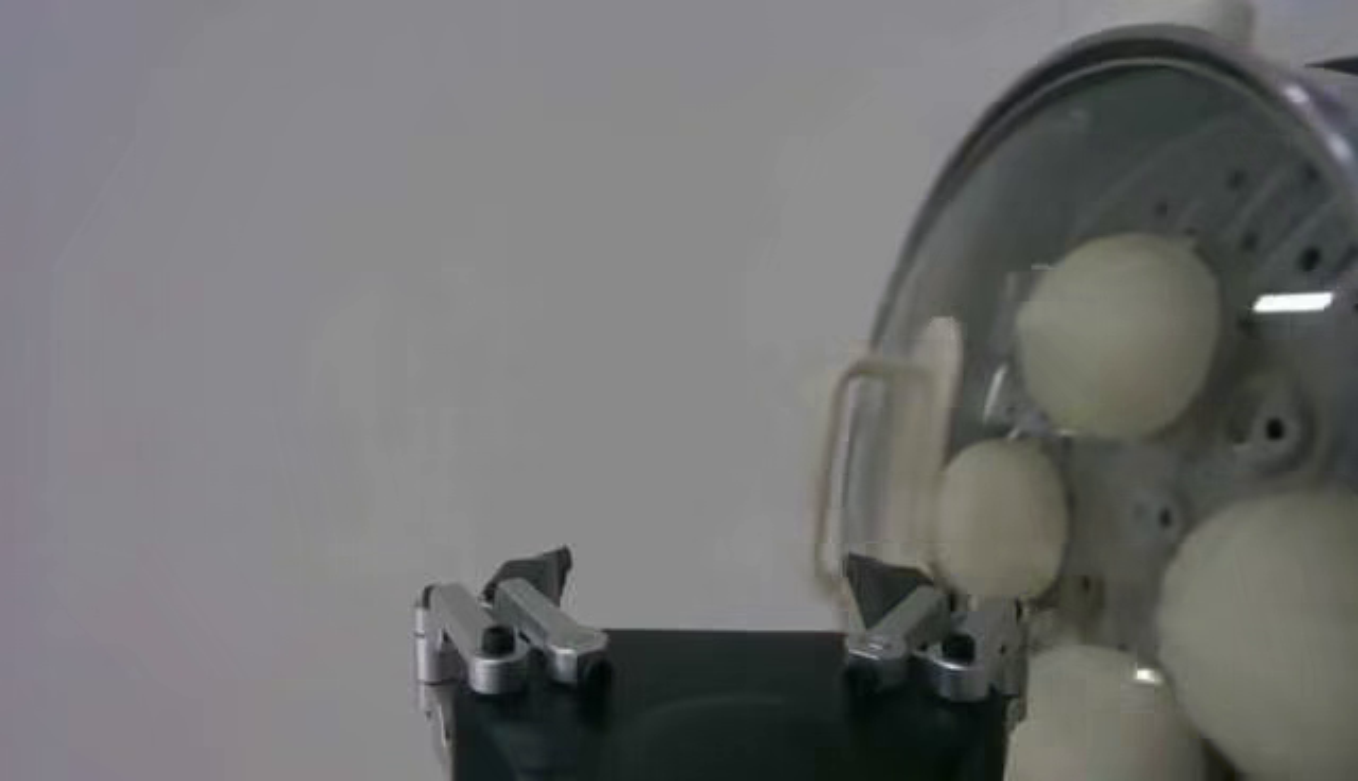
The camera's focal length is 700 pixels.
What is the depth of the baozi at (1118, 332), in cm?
26.0
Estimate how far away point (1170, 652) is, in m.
0.190
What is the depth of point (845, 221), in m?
0.523
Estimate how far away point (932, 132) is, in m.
0.524
